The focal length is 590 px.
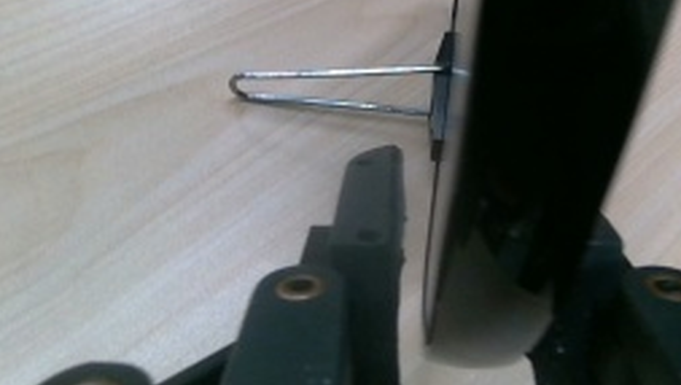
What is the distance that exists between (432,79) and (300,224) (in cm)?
7.9

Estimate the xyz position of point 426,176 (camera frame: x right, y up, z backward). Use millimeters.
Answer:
(30, 6, -201)

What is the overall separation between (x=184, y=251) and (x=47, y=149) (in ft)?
0.182

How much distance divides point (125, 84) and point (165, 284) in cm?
7.3

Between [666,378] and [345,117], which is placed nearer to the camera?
[666,378]

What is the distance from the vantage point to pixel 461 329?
71 mm

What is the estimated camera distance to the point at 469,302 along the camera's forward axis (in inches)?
2.62

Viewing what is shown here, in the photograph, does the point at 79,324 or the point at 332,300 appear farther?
the point at 79,324

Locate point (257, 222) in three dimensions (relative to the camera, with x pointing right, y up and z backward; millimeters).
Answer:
(-25, -9, -187)

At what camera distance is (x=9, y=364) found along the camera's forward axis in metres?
0.162

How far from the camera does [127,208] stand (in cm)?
18.4

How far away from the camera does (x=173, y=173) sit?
191 millimetres

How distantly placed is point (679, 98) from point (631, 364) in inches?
8.07

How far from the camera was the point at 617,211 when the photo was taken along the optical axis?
204mm

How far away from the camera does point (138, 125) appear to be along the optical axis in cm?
19.7

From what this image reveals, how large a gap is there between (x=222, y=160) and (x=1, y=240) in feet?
0.215

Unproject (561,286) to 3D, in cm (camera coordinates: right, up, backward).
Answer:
(2.4, -1.0, -6.2)

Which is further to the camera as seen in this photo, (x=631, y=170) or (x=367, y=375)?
(x=631, y=170)

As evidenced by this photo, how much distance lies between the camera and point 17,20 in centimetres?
21.0

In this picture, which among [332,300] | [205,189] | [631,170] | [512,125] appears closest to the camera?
[512,125]

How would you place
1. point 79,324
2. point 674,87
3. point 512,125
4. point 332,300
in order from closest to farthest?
point 512,125
point 332,300
point 79,324
point 674,87

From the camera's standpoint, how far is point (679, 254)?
19.9 centimetres

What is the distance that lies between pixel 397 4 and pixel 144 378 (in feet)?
0.666
